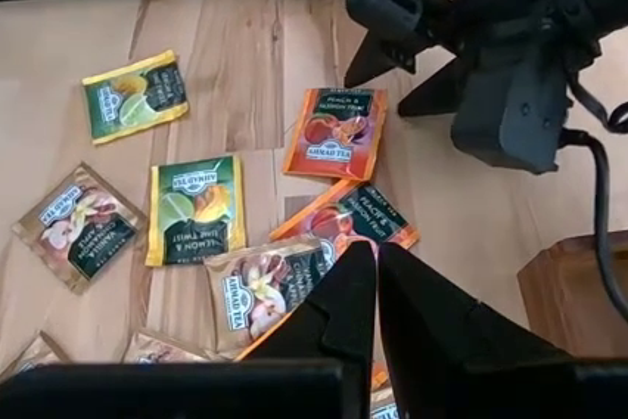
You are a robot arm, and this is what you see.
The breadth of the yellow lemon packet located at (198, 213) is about 6 cm.
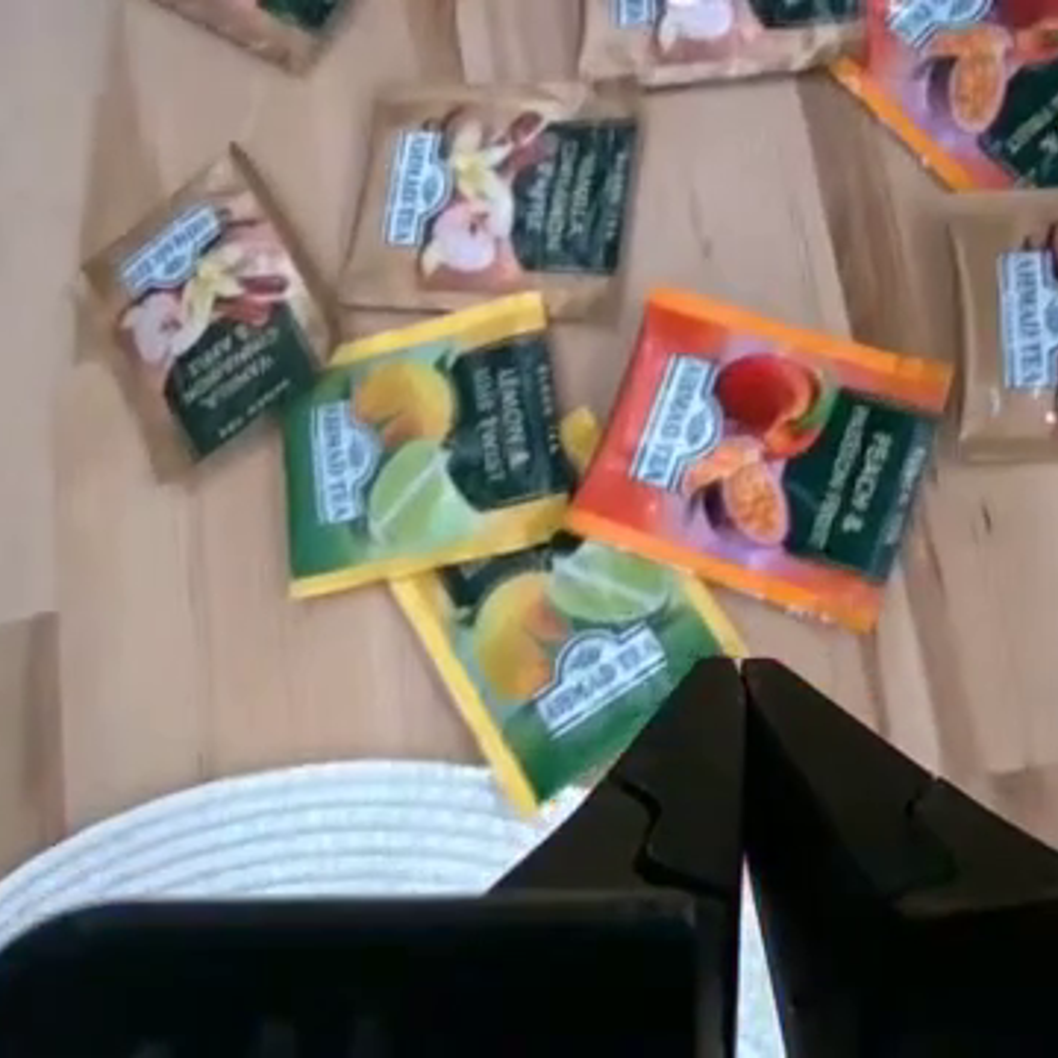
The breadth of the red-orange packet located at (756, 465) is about 7 cm.
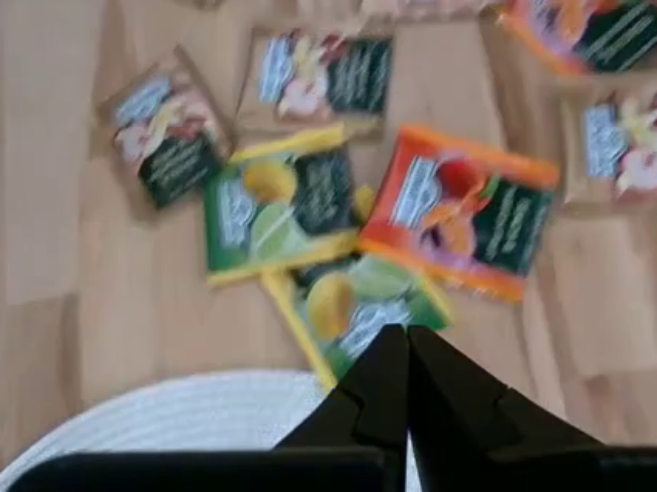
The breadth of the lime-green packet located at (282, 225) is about 7 cm.
